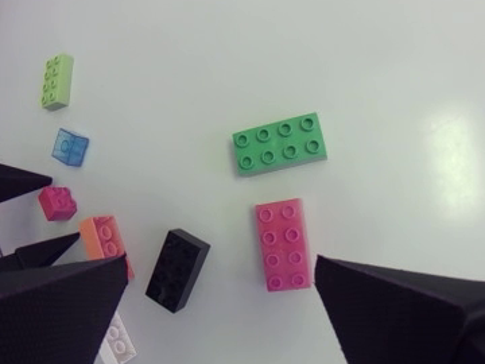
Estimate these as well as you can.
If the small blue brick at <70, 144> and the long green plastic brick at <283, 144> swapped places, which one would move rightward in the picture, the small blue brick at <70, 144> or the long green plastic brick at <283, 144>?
the small blue brick
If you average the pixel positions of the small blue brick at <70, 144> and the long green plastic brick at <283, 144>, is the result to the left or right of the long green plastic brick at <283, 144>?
left
